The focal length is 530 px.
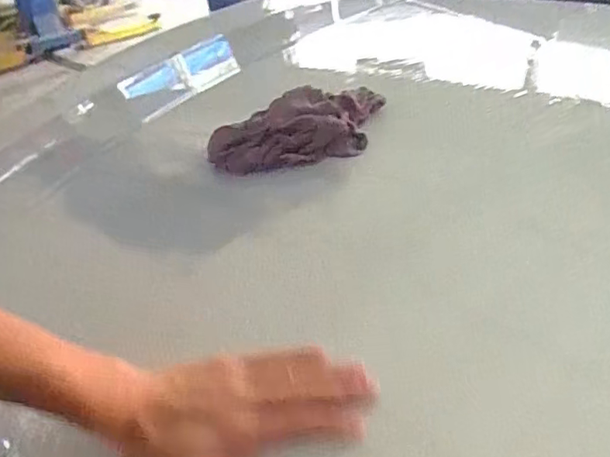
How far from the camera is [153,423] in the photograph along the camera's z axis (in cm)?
34.7

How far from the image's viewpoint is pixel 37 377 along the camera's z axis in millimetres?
349

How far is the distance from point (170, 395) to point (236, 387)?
4.4 cm

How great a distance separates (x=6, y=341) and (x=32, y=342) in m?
0.01

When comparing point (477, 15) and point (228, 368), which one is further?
point (477, 15)

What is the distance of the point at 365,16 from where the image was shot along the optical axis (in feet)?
5.62

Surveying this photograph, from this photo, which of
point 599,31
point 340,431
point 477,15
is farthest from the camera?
point 477,15

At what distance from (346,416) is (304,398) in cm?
3.1

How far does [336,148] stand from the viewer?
59.2 cm

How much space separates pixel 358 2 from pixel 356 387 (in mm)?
1504

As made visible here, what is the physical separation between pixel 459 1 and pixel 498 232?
91.3cm

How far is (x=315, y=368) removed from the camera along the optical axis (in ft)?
1.20

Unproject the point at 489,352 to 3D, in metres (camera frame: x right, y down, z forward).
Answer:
(0.222, 0.150, 0.621)

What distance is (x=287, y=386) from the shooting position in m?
0.36

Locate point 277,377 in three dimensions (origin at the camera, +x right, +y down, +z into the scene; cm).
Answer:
(-1.9, 10.4, 36.2)

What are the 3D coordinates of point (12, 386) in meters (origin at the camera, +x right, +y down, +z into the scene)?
(-0.192, 0.104, 0.348)

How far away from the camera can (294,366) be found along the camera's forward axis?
367 mm

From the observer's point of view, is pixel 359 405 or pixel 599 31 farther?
pixel 599 31

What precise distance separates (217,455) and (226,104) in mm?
781

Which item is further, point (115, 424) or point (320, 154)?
point (320, 154)

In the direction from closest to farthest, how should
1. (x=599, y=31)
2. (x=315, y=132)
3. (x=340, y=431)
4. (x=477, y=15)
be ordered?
(x=340, y=431)
(x=315, y=132)
(x=599, y=31)
(x=477, y=15)

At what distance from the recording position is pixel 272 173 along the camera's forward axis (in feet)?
2.04

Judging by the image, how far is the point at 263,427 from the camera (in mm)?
347
